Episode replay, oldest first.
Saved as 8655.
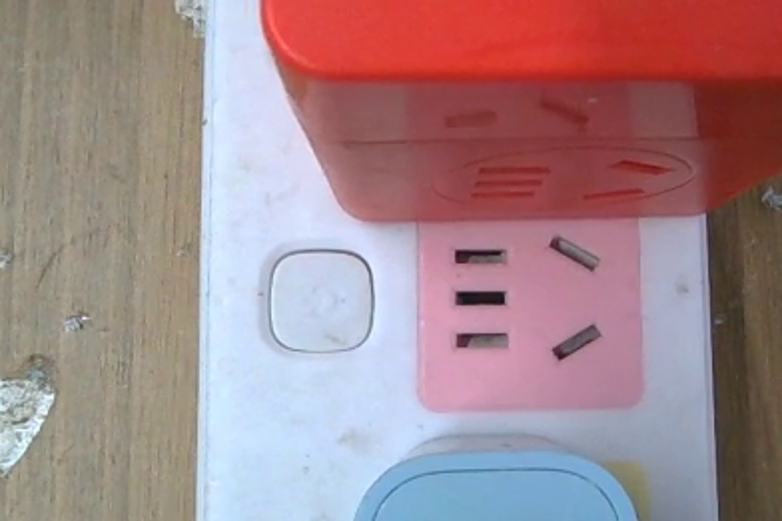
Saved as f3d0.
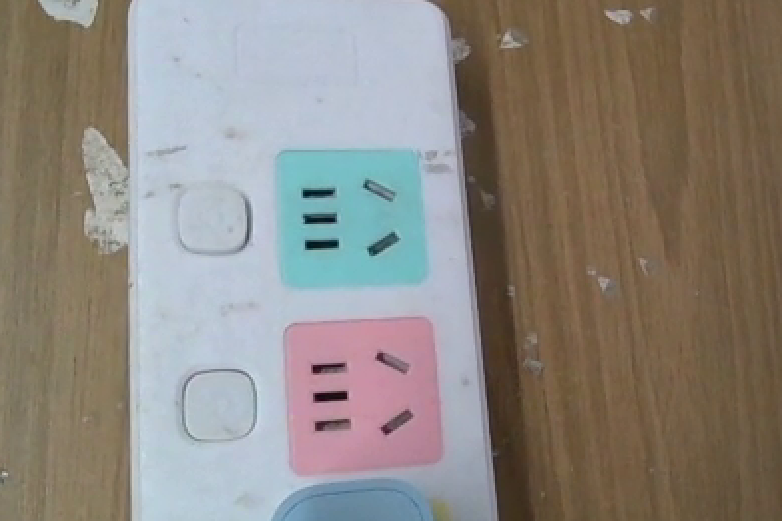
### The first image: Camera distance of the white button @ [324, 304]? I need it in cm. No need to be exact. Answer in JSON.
{"estimate_cm": 11}

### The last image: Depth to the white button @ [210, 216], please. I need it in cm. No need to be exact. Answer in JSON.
{"estimate_cm": 17}

